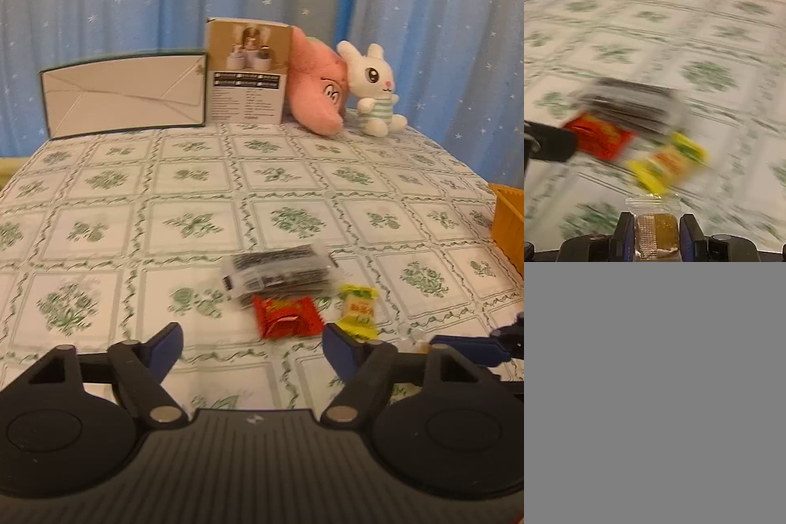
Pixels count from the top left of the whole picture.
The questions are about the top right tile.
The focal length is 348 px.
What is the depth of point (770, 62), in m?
0.311
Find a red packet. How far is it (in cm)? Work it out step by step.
Position in the image: (600, 138)
Endpoints: (565, 124), (623, 149)
Apparent size = sqrt((623 - 565)^2 + (149 - 124)^2) = 63 px
Physical size: about 4.2 cm
Depth = focal length * physical size / apparent size = 348 * 4.2 / 63 = 23.2 cm
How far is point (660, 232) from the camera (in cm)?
13.0
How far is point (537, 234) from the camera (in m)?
0.187
